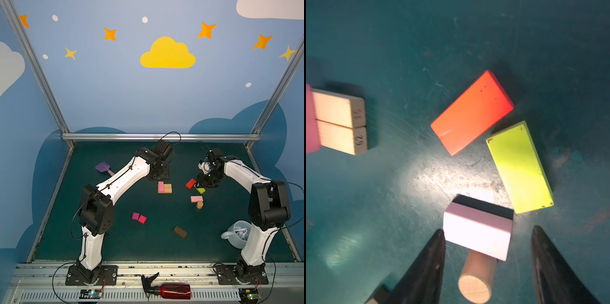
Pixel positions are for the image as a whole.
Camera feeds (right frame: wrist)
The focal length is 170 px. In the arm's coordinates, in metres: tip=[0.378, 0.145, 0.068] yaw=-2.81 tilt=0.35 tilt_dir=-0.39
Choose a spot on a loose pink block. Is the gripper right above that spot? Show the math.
Loose pink block: at (477, 231)
Going straight down, the gripper lands at: (499, 186)
Error right in the picture: about -0.016 m
Error up in the picture: about -0.034 m
Picture right, in the arm's axes = (cos(yaw), sin(yaw)) = (cos(-2.81), sin(-2.81)) = (-0.946, -0.326)
Picture up, in the arm's axes = (-sin(yaw), cos(yaw)) = (0.326, -0.946)
Move = error right * picture right + error up * picture up = -0.016 * (-0.946, -0.326) + (-0.034) * (0.326, -0.946) = (0.004, 0.037) m
New position = tip + move = (0.378, 0.145) + (0.004, 0.037) = (0.382, 0.182) m
Distance to move = sqrt(0.004^2 + 0.037^2) = 0.037 m
Lined up (within 0.02 m)? 0.037 >= 0.02, so no
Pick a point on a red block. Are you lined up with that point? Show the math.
Red block: at (472, 112)
Going straight down, the gripper lands at: (499, 186)
Error right in the picture: about -0.017 m
Error up in the picture: about 0.060 m
Picture right, in the arm's axes = (cos(yaw), sin(yaw)) = (cos(-2.81), sin(-2.81)) = (-0.946, -0.326)
Picture up, in the arm's axes = (-sin(yaw), cos(yaw)) = (0.326, -0.946)
Move = error right * picture right + error up * picture up = -0.017 * (-0.946, -0.326) + 0.060 * (0.326, -0.946) = (0.036, -0.051) m
New position = tip + move = (0.378, 0.145) + (0.036, -0.051) = (0.414, 0.094) m
Distance to move = sqrt(0.036^2 + (-0.051)^2) = 0.062 m
Lined up (within 0.02 m)? 0.062 >= 0.02, so no
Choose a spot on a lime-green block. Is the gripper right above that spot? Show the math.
Lime-green block: at (520, 169)
Going straight down, the gripper lands at: (499, 186)
Error right in the picture: about 0.018 m
Error up in the picture: about 0.024 m
Picture right, in the arm's axes = (cos(yaw), sin(yaw)) = (cos(-2.81), sin(-2.81)) = (-0.946, -0.326)
Picture up, in the arm's axes = (-sin(yaw), cos(yaw)) = (0.326, -0.946)
Move = error right * picture right + error up * picture up = 0.018 * (-0.946, -0.326) + 0.024 * (0.326, -0.946) = (-0.009, -0.029) m
New position = tip + move = (0.378, 0.145) + (-0.009, -0.029) = (0.369, 0.116) m
Distance to move = sqrt((-0.009)^2 + (-0.029)^2) = 0.030 m
Lined up (within 0.02 m)? 0.030 >= 0.02, so no
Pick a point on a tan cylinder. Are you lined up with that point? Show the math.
Tan cylinder: at (476, 281)
Going straight down, the gripper lands at: (499, 186)
Error right in the picture: about -0.013 m
Error up in the picture: about -0.068 m
Picture right, in the arm's axes = (cos(yaw), sin(yaw)) = (cos(-2.81), sin(-2.81)) = (-0.946, -0.326)
Picture up, in the arm's axes = (-sin(yaw), cos(yaw)) = (0.326, -0.946)
Move = error right * picture right + error up * picture up = -0.013 * (-0.946, -0.326) + (-0.068) * (0.326, -0.946) = (-0.010, 0.069) m
New position = tip + move = (0.378, 0.145) + (-0.010, 0.069) = (0.368, 0.214) m
Distance to move = sqrt((-0.010)^2 + 0.069^2) = 0.070 m
Lined up (within 0.02 m)? 0.070 >= 0.02, so no
